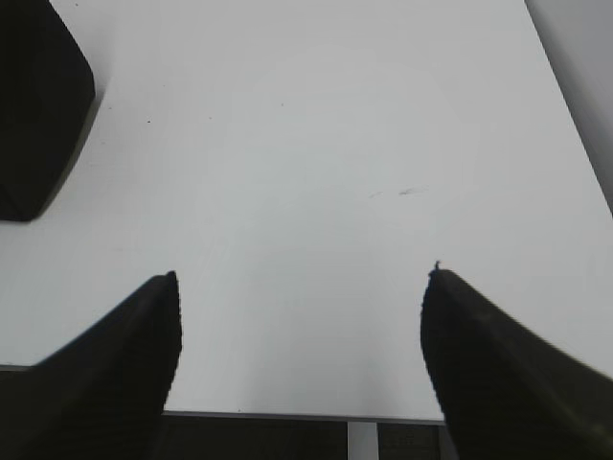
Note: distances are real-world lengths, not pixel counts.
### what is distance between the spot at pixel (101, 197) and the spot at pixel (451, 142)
About 30.8 cm apart.

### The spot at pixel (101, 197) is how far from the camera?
38.4 cm or so.

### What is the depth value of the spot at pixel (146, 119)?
That's 43.2 cm.

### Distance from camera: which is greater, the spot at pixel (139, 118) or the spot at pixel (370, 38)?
The spot at pixel (370, 38) is further away.

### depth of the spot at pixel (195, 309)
Close to 33.5 cm.

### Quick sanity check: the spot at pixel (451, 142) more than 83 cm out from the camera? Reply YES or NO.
NO

